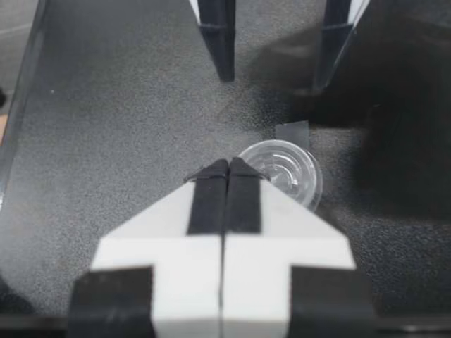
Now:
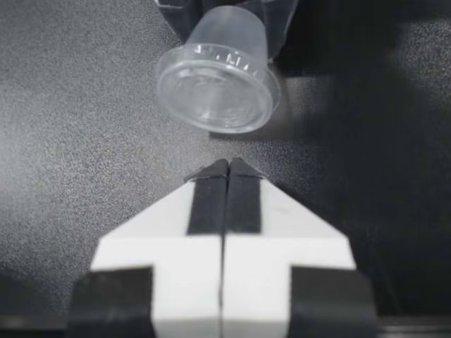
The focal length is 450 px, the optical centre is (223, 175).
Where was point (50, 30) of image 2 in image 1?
[127, 129]
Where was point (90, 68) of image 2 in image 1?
[157, 162]
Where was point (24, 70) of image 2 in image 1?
[102, 157]
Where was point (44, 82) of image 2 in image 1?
[118, 169]
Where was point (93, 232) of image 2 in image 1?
hidden
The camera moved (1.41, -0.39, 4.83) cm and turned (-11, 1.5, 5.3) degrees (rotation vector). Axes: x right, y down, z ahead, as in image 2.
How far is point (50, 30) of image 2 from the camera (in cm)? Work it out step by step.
In image 1: (127, 129)
Lens distortion: small
With the camera's turn undone = (127, 129) rotated by (11, -1.5, -5.3) degrees = (103, 49)
Parallax in x = 103 - 50 = 53 px
Pixels from centre = 103 - 223 = -120 px
Depth = (focal length * move right - pixels from centre * move ahead) / parallax = (450 * 1.41 - (-120) * 4.83) / 53 = (634.5 - (-579.6)) / 53 = 1214.1 / 53 = 22.9 cm
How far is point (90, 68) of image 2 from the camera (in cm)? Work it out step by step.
In image 1: (157, 162)
Lens distortion: small
With the camera's turn undone = (157, 162) rotated by (11, -1.5, -5.3) degrees = (138, 81)
Parallax in x = 138 - 90 = 48 px
Pixels from centre = 138 - 223 = -85 px
Depth = (focal length * move right - pixels from centre * move ahead) / parallax = (450 * 1.41 - (-85) * 4.83) / 48 = (634.5 - (-410.55)) / 48 = 1045.05 / 48 = 21.8 cm
